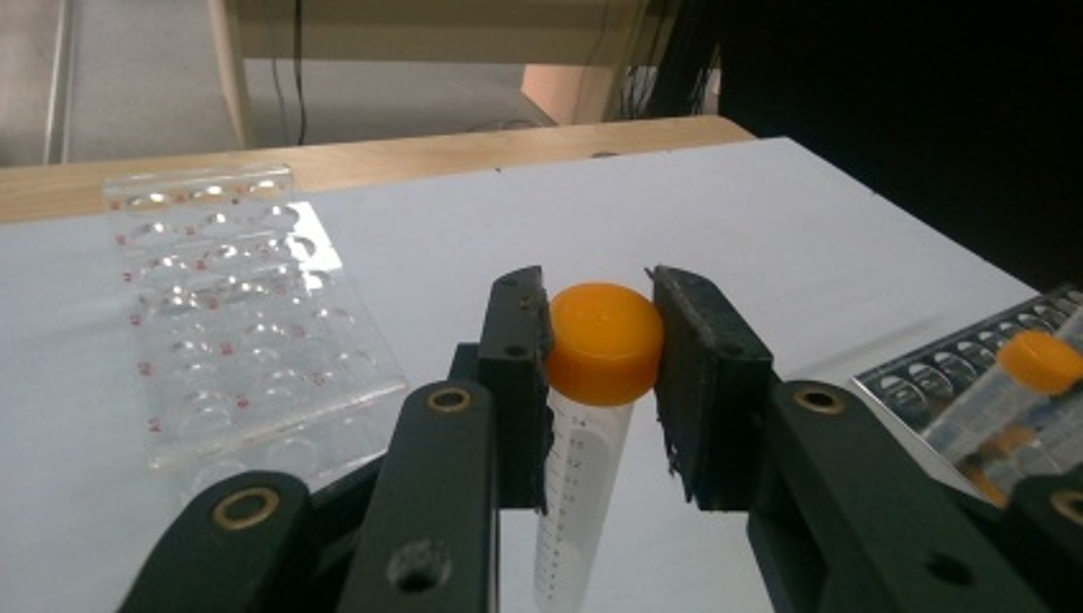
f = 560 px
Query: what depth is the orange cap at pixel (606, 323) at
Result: The orange cap at pixel (606, 323) sits about 95 millimetres away.
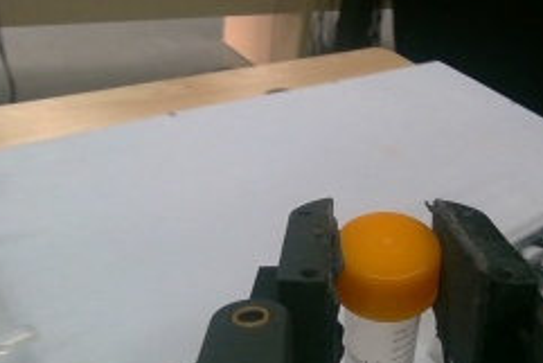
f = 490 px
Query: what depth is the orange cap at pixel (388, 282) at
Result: The orange cap at pixel (388, 282) sits about 87 millimetres away.
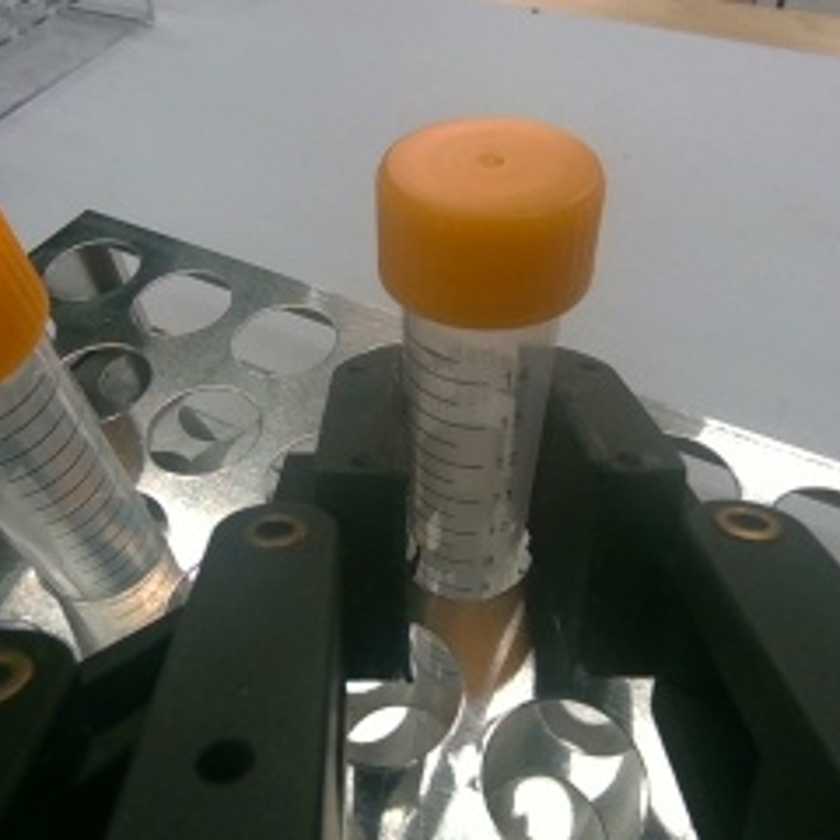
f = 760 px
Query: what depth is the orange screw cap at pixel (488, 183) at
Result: The orange screw cap at pixel (488, 183) sits about 60 millimetres away.
